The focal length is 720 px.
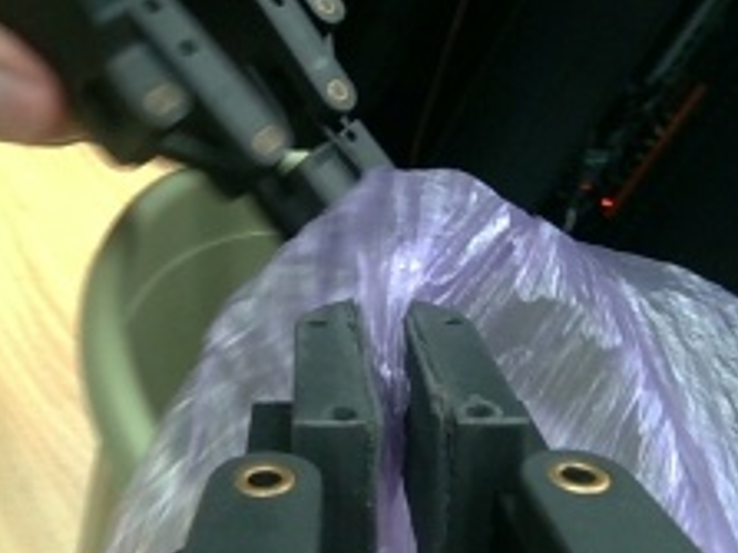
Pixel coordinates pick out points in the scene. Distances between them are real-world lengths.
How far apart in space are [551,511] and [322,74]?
11.9cm

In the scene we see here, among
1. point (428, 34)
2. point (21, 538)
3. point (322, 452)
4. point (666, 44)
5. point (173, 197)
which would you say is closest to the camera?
point (322, 452)

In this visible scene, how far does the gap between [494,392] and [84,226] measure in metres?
0.465

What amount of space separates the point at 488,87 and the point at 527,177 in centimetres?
23.0

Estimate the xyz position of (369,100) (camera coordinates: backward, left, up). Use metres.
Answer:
(-1.714, 0.003, 0.411)

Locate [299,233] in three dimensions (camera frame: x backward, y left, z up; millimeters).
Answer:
(-154, 15, 9)

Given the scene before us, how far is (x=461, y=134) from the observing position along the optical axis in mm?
1725

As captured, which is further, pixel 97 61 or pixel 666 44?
pixel 666 44

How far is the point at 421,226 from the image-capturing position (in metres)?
0.148

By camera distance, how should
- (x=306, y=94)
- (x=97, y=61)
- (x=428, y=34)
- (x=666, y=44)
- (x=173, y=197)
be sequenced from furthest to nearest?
1. (x=666, y=44)
2. (x=428, y=34)
3. (x=173, y=197)
4. (x=306, y=94)
5. (x=97, y=61)

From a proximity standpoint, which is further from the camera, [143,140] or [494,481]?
[143,140]

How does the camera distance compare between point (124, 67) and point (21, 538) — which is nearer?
point (124, 67)

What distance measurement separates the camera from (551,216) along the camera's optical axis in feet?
6.594

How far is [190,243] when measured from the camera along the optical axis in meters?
0.233

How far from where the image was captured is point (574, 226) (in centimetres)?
211.4

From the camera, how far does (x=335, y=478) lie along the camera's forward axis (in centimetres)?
7.5

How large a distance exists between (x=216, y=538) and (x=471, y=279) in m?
0.099

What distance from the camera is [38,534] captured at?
0.308 meters

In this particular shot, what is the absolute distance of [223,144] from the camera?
0.141 meters

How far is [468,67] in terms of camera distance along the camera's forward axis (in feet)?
5.371

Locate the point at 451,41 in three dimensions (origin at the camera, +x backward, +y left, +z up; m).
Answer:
(-1.590, -0.175, 0.506)

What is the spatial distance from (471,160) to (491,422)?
5.614 feet

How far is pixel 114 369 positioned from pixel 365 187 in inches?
2.55
